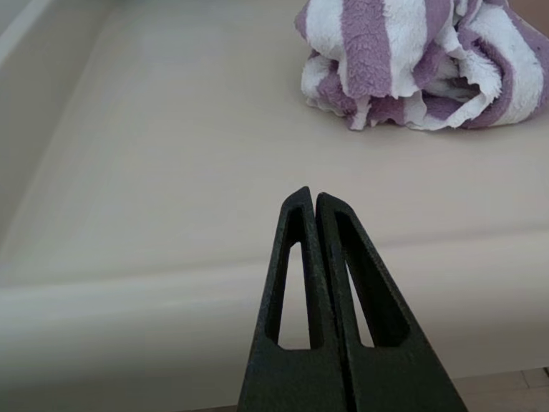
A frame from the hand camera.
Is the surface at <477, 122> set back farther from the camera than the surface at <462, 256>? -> Yes
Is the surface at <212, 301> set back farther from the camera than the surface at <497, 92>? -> No
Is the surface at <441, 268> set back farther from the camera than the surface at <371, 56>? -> No
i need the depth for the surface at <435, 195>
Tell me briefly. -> 22.5 cm, roughly.
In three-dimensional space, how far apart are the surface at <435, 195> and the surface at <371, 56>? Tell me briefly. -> 7.5 cm
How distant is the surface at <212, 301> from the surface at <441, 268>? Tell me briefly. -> Close to 9.5 cm.
